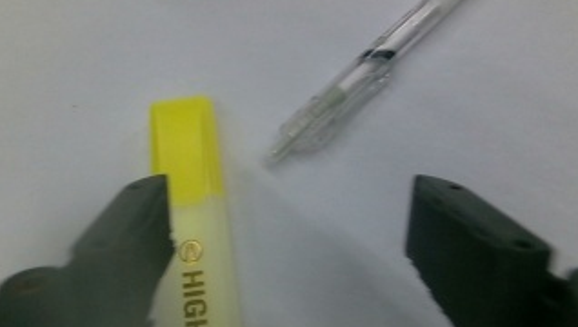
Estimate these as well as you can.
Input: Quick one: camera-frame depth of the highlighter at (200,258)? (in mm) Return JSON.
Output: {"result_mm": 118}
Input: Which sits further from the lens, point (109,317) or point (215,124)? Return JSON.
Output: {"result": "point (215,124)"}
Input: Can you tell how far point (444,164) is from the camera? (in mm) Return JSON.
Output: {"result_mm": 149}
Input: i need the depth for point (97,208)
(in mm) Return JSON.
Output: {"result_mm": 136}
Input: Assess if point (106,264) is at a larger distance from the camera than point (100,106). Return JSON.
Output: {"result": false}
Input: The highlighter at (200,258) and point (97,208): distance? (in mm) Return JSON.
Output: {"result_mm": 48}
